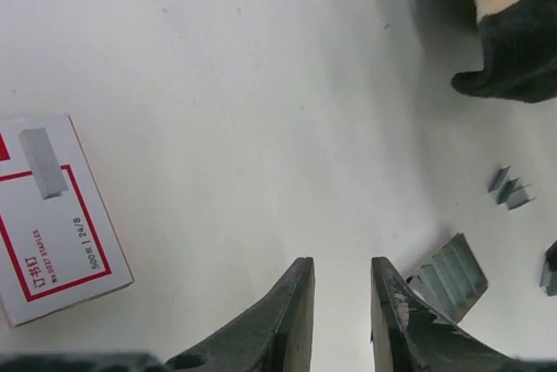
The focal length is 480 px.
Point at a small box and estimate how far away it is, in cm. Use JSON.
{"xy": [42, 224], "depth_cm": 15.9}
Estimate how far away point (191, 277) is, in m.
0.198
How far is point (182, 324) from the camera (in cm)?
19.0
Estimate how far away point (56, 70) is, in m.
0.187
